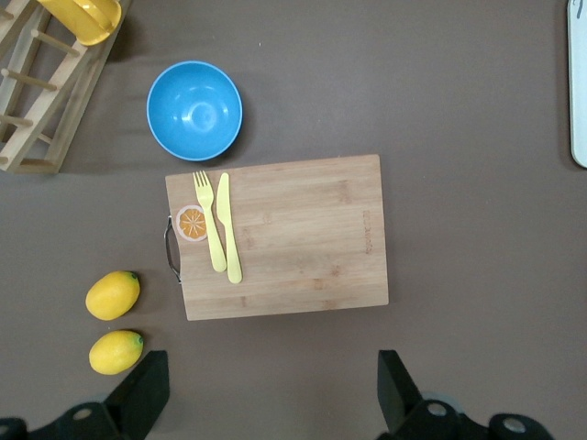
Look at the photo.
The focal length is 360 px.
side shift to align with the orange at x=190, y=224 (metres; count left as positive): 0.155
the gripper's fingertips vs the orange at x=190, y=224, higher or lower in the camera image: lower
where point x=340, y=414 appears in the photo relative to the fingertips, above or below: below
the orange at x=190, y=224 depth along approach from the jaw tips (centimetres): 39.1
